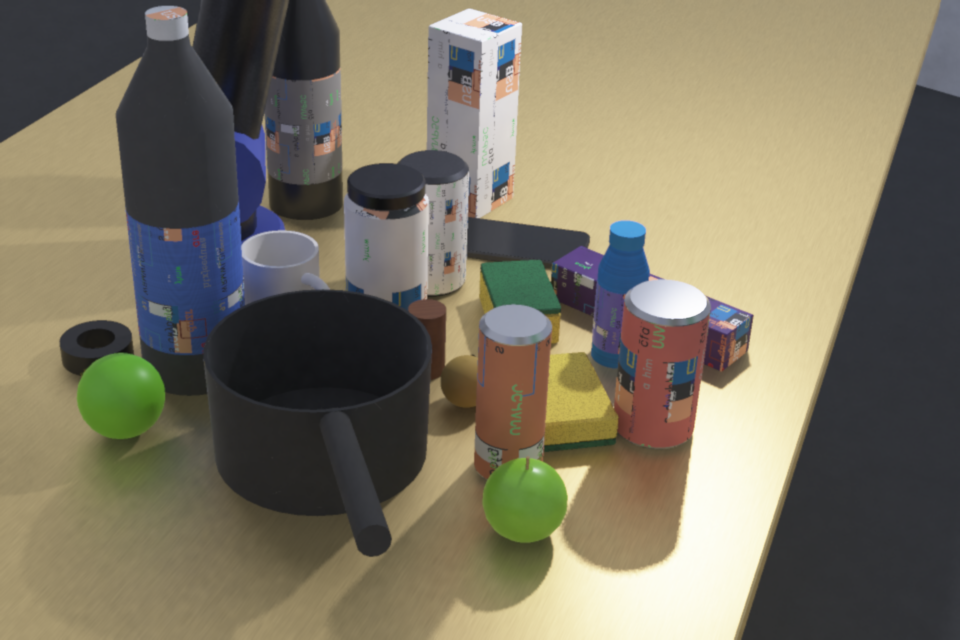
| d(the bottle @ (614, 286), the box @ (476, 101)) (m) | 0.30 |
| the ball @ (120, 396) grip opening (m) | 0.06 |
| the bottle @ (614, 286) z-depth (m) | 1.19 |
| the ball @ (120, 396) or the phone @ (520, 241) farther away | phone |
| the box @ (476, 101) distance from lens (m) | 1.39 |
